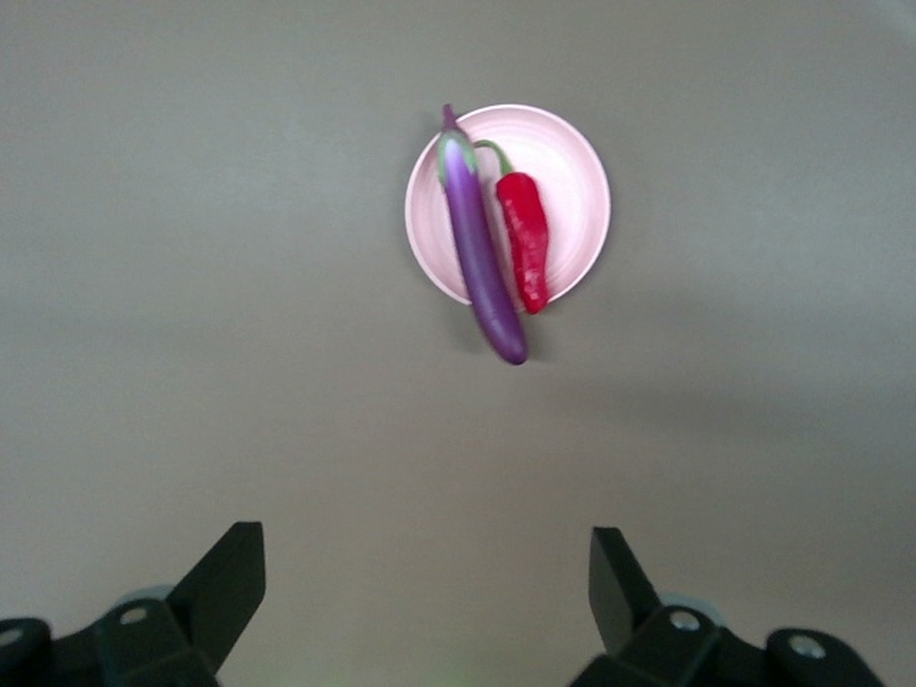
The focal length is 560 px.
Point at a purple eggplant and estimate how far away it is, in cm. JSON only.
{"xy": [491, 301], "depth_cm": 52.4}
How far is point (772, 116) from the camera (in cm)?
53.6
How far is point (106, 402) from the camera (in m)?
0.636
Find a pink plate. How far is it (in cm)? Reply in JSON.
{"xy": [546, 149], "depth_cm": 54.8}
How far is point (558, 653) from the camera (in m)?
0.661
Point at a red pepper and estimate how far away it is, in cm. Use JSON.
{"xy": [517, 189], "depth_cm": 52.8}
